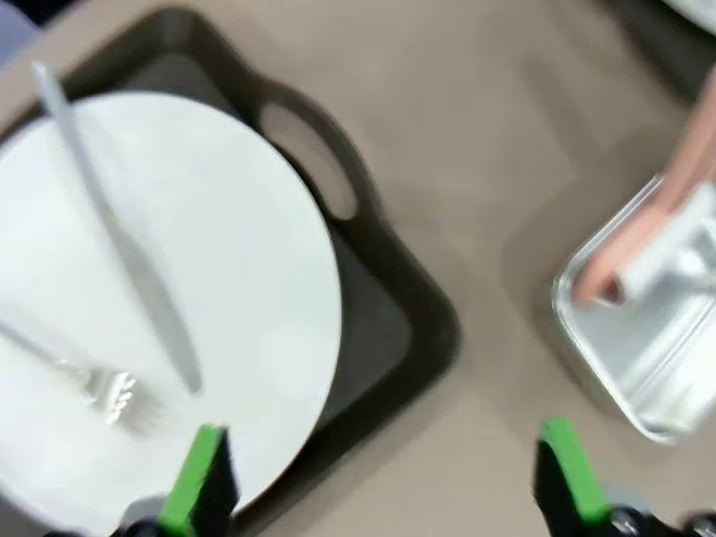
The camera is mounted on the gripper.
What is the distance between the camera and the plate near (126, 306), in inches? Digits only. 11.8
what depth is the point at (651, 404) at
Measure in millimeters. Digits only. 312
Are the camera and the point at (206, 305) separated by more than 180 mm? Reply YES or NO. YES
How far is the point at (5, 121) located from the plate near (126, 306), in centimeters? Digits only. 16.6
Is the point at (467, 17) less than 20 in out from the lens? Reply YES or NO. YES
